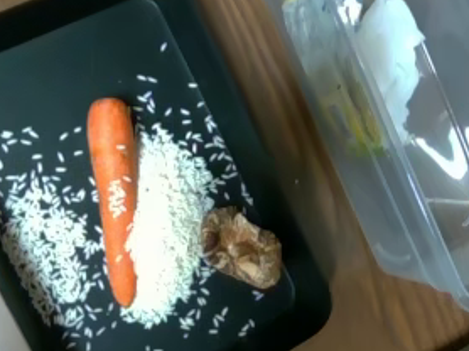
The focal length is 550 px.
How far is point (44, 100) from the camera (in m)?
0.37
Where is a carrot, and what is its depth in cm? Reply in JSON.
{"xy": [110, 129], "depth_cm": 35.3}
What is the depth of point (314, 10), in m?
0.34
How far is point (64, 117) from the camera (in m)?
0.37
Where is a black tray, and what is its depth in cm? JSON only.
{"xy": [12, 73], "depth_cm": 36.3}
